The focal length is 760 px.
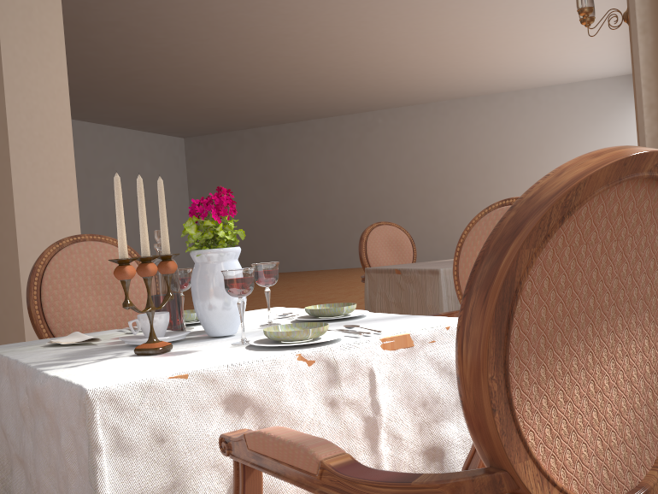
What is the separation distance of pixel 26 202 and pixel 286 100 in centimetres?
1217

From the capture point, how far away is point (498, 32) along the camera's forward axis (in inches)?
493

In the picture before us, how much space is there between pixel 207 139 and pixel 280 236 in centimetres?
353

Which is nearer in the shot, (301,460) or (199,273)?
(301,460)

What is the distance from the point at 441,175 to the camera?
18.9 m

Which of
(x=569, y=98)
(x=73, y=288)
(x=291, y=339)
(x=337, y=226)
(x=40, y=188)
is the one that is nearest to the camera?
(x=291, y=339)

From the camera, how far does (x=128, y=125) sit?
18.6 metres

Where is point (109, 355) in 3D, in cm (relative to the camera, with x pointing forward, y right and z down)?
(137, -40, 20)

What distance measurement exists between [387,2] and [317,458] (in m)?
10.2

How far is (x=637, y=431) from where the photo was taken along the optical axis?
0.86m

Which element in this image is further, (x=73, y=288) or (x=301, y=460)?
(x=73, y=288)

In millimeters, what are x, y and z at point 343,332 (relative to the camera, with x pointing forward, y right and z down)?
(1389, 27, 157)

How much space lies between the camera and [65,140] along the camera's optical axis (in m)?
5.71

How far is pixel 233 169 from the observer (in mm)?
21037

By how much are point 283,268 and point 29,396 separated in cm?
1931

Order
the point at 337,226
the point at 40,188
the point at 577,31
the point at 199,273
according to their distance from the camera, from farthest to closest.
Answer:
the point at 337,226 → the point at 577,31 → the point at 40,188 → the point at 199,273

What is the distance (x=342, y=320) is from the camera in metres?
1.66

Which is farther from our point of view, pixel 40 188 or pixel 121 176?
pixel 121 176

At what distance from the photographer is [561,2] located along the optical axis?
11043mm

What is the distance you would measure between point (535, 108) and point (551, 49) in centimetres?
400

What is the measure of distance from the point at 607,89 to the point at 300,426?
17857 millimetres

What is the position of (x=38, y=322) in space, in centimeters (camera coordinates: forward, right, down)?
(219, -84, 22)

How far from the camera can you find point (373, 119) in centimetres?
1950
